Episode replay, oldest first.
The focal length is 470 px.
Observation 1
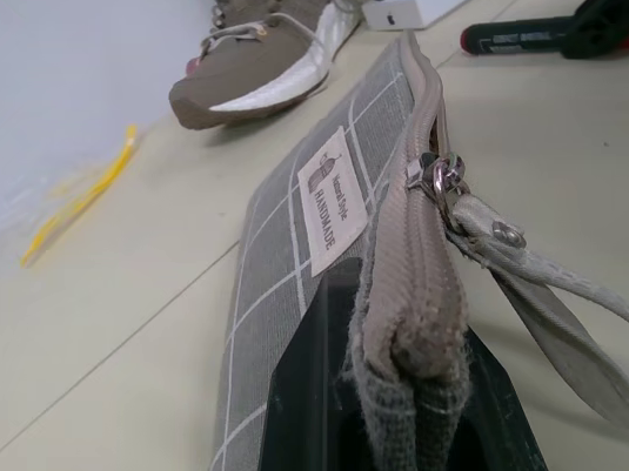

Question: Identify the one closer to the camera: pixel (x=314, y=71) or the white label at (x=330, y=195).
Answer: In the depth comparison of pixel (x=314, y=71) and the white label at (x=330, y=195), the closer one is the white label at (x=330, y=195).

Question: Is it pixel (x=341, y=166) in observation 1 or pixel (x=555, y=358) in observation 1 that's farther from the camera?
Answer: Between pixel (x=341, y=166) in observation 1 and pixel (x=555, y=358) in observation 1, the more distant from the lens is pixel (x=341, y=166) in observation 1.

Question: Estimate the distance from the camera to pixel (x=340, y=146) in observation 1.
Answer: Measured from the camera, pixel (x=340, y=146) in observation 1 is 15.5 centimeters away.

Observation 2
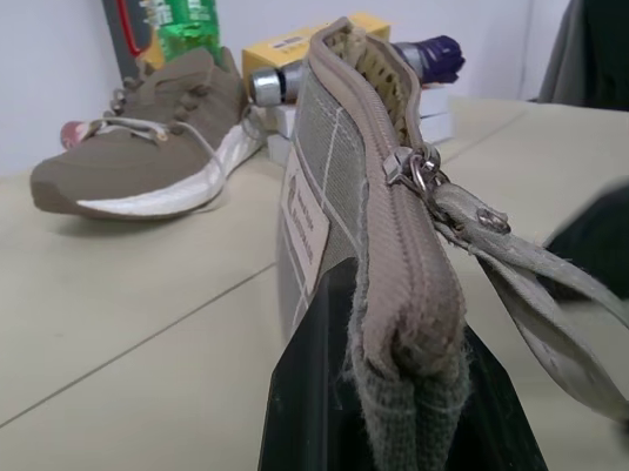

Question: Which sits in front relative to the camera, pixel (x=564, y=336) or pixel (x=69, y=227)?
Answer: From the camera's viewpoint, the closer of pixel (x=564, y=336) and pixel (x=69, y=227) is pixel (x=564, y=336).

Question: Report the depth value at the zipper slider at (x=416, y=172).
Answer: The camera sees the zipper slider at (x=416, y=172) at a depth of 7.8 centimeters.

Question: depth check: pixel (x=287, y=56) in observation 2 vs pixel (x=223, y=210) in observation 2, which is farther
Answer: Of pixel (x=287, y=56) in observation 2 and pixel (x=223, y=210) in observation 2, the camera is farther from pixel (x=287, y=56) in observation 2.

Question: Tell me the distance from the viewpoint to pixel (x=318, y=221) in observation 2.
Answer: The depth at pixel (x=318, y=221) in observation 2 is 13.0 centimeters.

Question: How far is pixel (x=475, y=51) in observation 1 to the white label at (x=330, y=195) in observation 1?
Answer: The vector from pixel (x=475, y=51) in observation 1 to the white label at (x=330, y=195) in observation 1 has a length of 21.6 centimeters.

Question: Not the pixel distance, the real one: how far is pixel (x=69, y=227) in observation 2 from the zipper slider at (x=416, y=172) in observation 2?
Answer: Going straight from pixel (x=69, y=227) in observation 2 to the zipper slider at (x=416, y=172) in observation 2 covers 36.1 centimeters.

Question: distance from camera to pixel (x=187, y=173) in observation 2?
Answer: Pixel (x=187, y=173) in observation 2 sits 36.2 centimeters from the camera.

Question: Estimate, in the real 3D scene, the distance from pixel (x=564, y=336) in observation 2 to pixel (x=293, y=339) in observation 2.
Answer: From pixel (x=564, y=336) in observation 2 to pixel (x=293, y=339) in observation 2 it is 4.6 centimeters.

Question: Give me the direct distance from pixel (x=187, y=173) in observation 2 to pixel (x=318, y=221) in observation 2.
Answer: The vector from pixel (x=187, y=173) in observation 2 to pixel (x=318, y=221) in observation 2 has a length of 25.6 centimeters.

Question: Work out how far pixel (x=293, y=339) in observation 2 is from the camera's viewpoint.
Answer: From where the picture was taken, pixel (x=293, y=339) in observation 2 is about 7.4 centimeters away.

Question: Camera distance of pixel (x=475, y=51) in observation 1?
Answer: Measured from the camera, pixel (x=475, y=51) in observation 1 is 30.1 centimeters away.

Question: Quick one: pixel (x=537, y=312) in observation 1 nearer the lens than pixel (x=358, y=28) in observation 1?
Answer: yes

